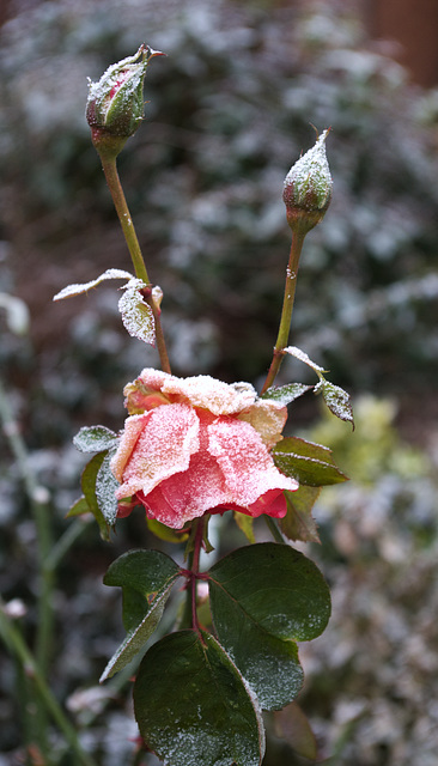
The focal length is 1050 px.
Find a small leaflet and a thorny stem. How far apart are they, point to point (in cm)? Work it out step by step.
Small leaflet: at (92, 284), depth: about 41.0 cm
Thorny stem: at (133, 248), depth: about 40.7 cm
Gap in the image plane: about 2.1 cm
Depth gap = 41.0 - 40.7 = 0.3 cm
Total distance = sqrt(gap in the image plane^2 + depth gap^2) = sqrt(2.1^2 + 0.3^2) = 2.1 cm
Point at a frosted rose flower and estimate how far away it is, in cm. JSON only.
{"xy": [200, 450], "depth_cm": 38.7}
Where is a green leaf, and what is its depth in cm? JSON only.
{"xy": [268, 615], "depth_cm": 40.6}
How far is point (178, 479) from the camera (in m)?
0.381
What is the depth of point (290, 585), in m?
0.411
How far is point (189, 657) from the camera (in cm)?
39.3
